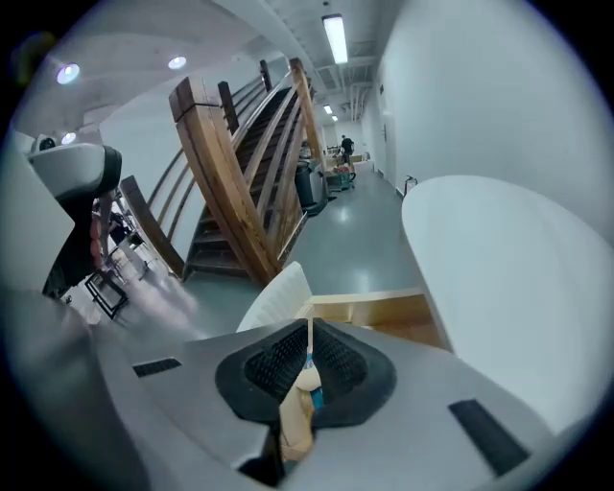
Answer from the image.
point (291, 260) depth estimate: 140.0cm
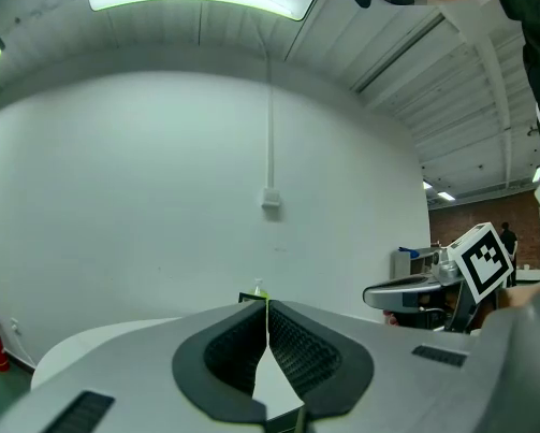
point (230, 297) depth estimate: 72.9cm
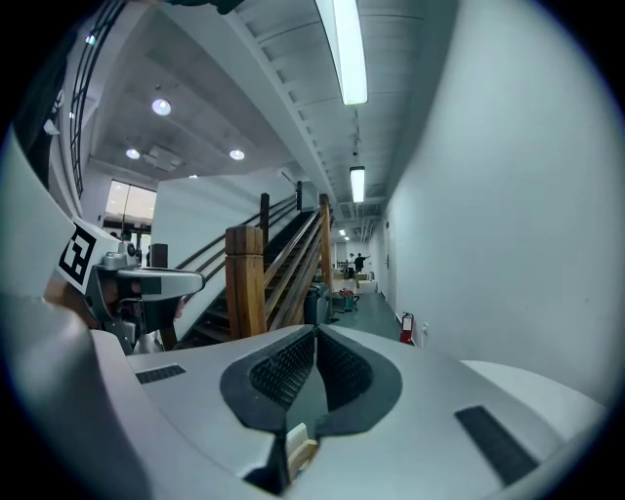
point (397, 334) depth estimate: 188.9cm
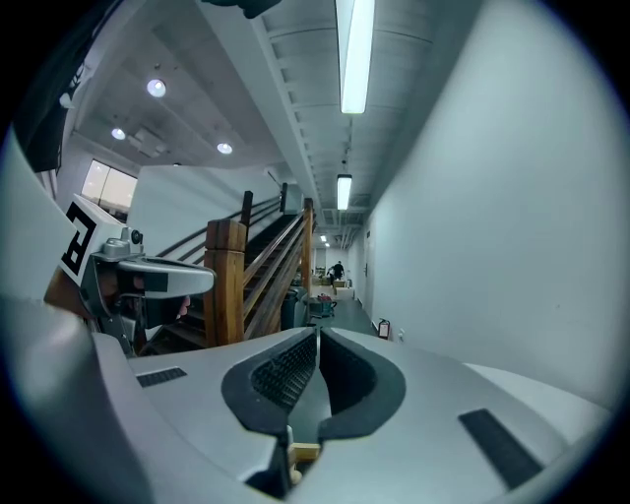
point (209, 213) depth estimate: 207.8cm
